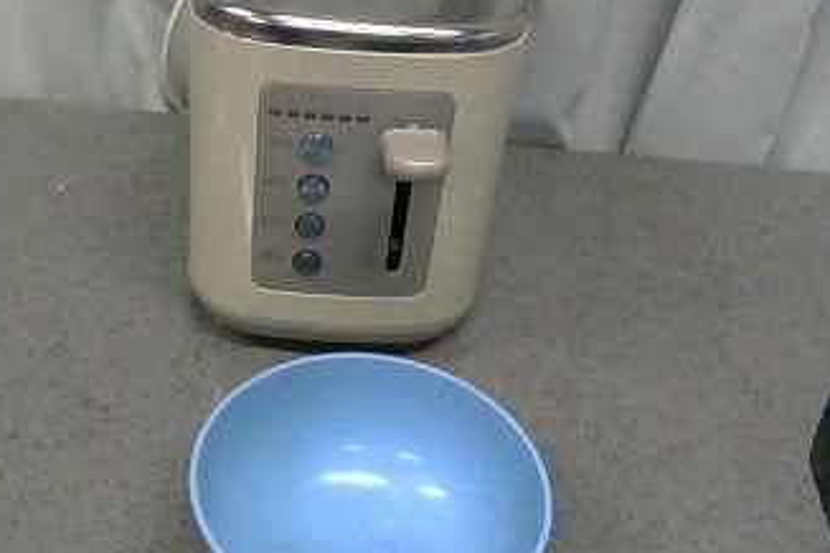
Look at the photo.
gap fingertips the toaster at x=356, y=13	0.336 m
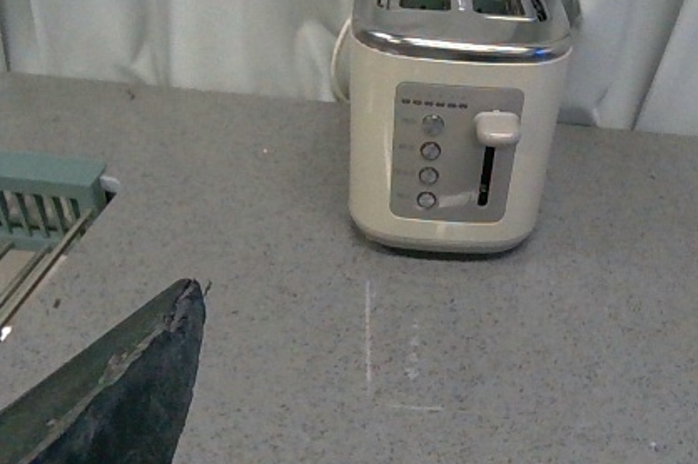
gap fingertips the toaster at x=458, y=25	0.354 m
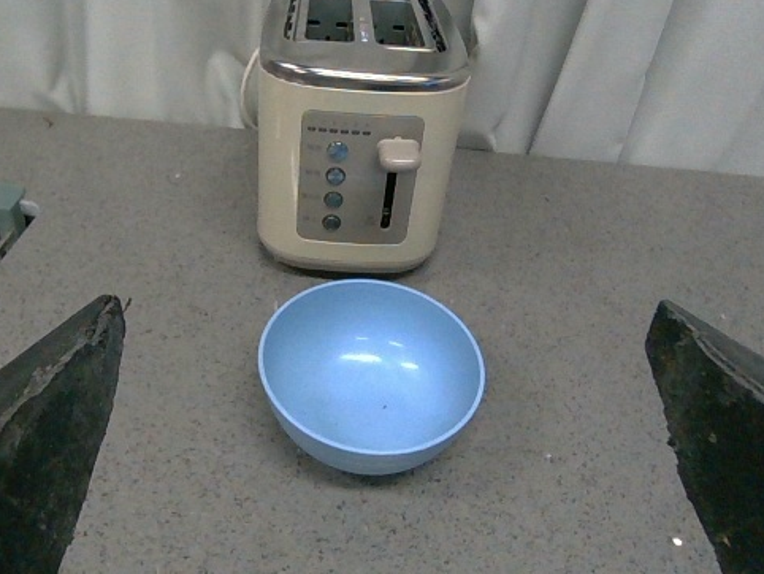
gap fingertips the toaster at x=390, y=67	0.342 m
